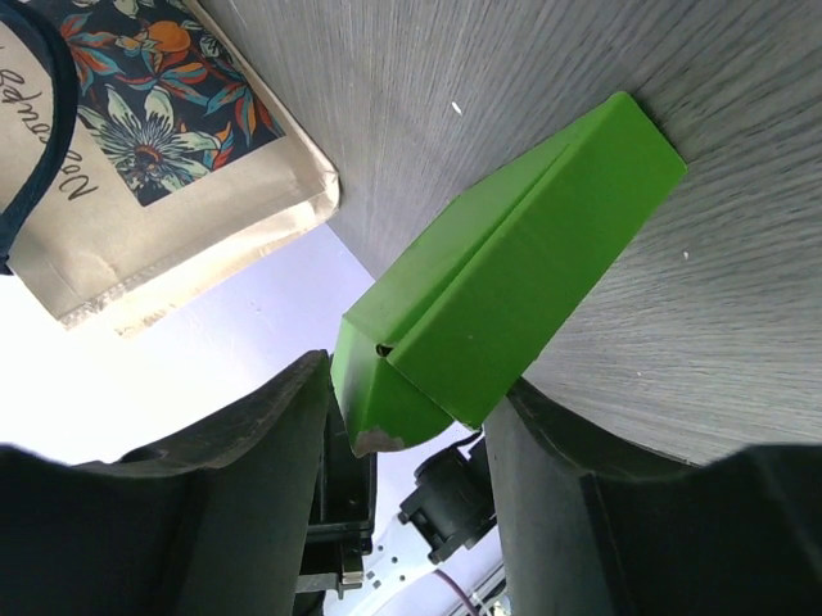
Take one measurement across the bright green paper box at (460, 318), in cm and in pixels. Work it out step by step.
Real span ≈ 10.0 cm
Opposite edges: (350, 436), (649, 119)
Apparent span = √((649 - 350)² + (436 - 119)²) = 436 px
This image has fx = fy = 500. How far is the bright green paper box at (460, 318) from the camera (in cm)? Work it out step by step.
Depth = focal length · real span / apparent span = 500 · 10.0 / 436 = 11.5 cm
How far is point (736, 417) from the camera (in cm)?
17.6
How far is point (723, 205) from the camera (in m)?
0.115
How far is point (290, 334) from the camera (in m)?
0.801
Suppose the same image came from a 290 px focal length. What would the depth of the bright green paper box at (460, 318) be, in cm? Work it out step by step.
Depth = focal length · real span / apparent span = 290 · 10.0 / 436 = 6.7 cm
